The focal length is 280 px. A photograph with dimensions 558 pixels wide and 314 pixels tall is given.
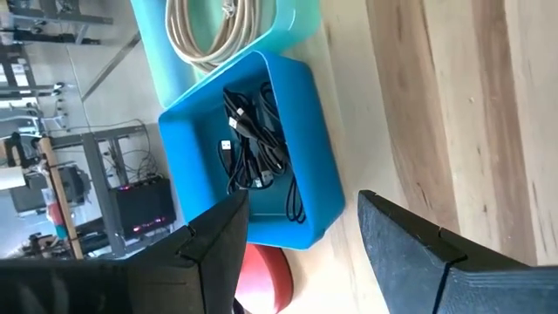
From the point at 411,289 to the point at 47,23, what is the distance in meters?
3.873

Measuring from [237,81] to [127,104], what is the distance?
3.230 meters

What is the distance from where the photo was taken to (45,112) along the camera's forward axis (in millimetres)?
4304

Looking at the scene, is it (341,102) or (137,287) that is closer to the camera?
(137,287)

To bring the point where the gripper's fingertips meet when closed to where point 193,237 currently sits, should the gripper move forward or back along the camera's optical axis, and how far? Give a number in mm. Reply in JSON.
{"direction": "back", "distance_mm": 41}

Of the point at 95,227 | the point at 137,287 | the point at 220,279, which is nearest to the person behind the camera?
the point at 137,287

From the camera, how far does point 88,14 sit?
2.847 meters

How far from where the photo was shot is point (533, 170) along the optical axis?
0.184m

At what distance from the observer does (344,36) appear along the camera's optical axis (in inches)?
10.14

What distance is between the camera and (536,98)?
176 millimetres

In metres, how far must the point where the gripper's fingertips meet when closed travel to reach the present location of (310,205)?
0.145

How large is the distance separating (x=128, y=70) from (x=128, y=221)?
1505 millimetres

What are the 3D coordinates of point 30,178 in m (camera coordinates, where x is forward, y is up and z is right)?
(2.311, -0.156, -2.076)

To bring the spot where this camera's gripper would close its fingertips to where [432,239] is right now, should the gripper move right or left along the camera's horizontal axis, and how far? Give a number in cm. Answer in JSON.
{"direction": "right", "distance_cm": 2.7}

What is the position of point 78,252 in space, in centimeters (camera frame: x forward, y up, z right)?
(243.4, -81.1, -176.0)

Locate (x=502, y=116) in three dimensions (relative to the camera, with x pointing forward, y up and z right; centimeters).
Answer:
(19.0, 2.9, 15.1)

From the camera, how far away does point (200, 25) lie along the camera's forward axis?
375mm

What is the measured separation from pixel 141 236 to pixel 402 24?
291.8cm

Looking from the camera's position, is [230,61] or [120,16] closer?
[230,61]

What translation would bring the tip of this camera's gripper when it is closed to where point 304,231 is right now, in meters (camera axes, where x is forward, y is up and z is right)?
(0.179, -0.055, 0.014)

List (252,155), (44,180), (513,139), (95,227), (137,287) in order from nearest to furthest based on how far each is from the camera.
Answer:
(137,287)
(513,139)
(252,155)
(44,180)
(95,227)

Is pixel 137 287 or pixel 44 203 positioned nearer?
pixel 137 287

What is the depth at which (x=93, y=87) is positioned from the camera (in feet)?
12.333

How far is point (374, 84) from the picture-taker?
0.248m

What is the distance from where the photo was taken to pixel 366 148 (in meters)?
0.267

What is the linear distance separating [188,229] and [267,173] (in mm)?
269

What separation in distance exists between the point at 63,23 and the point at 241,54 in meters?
3.514
